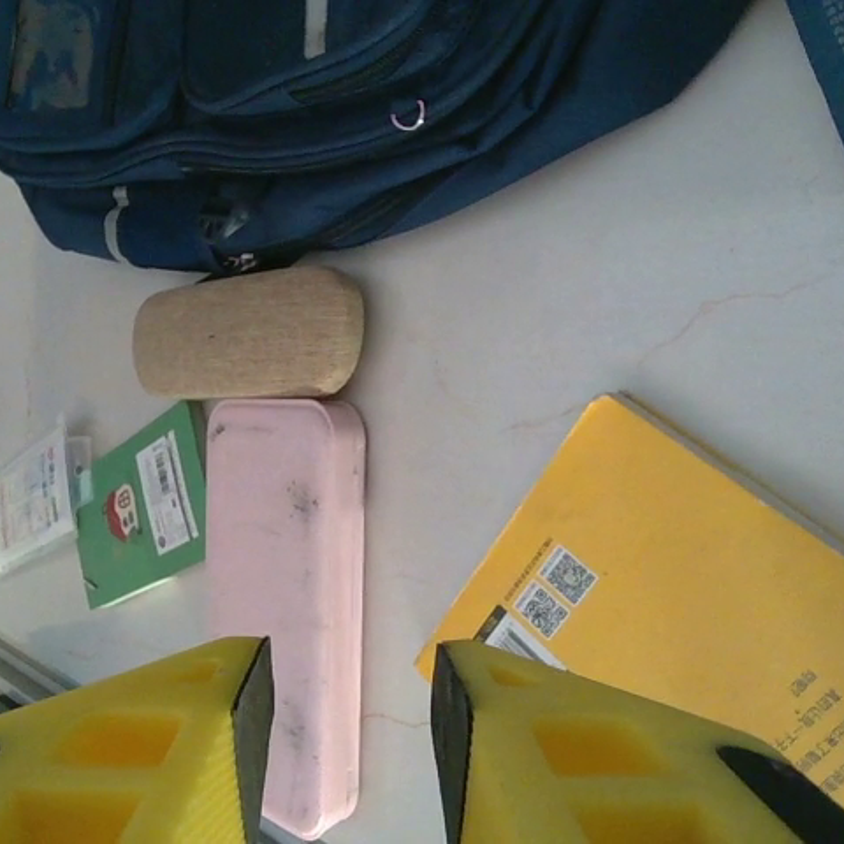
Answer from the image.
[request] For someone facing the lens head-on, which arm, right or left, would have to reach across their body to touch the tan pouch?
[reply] left
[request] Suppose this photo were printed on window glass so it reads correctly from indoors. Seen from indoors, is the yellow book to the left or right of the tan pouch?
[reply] right
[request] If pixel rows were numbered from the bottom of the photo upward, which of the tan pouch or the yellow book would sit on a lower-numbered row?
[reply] the yellow book
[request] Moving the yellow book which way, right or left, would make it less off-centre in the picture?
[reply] left
